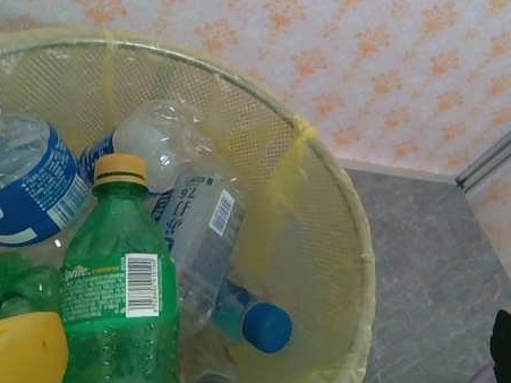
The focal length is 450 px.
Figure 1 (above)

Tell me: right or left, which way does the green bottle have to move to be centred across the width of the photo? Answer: Right
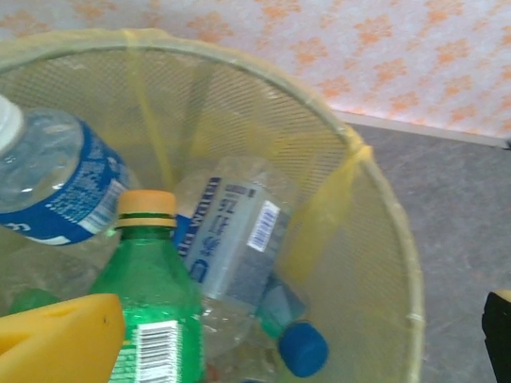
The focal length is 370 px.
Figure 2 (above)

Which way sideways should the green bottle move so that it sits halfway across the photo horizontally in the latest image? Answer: Right
